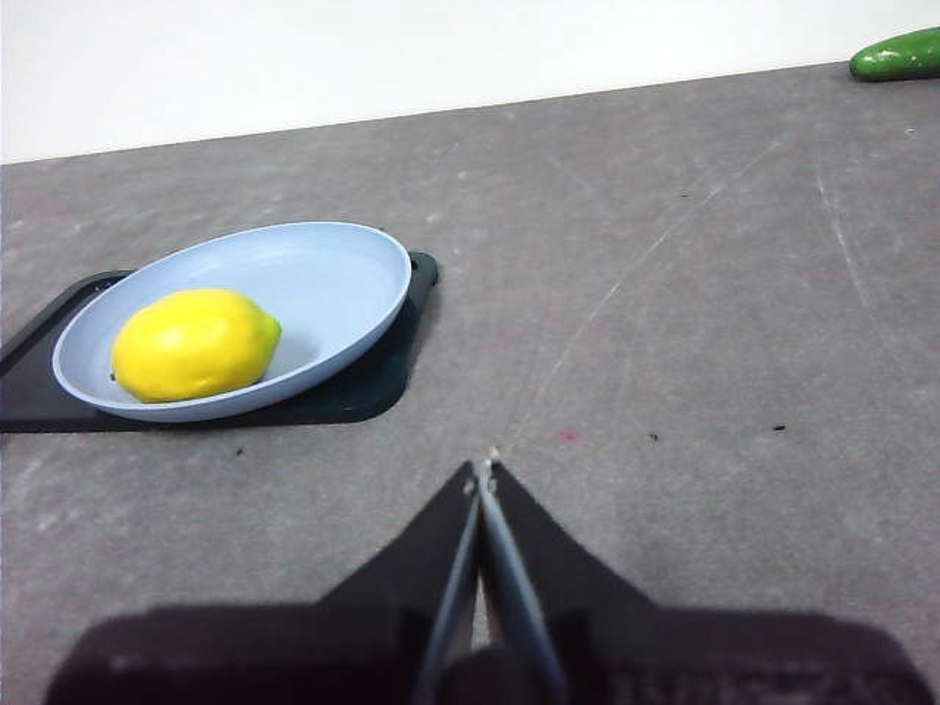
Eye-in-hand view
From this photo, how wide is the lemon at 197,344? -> About 2.1 inches, judging by the image.
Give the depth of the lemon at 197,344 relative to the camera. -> The depth is 12.4 inches.
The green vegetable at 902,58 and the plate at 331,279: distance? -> It comes to 22.3 inches.
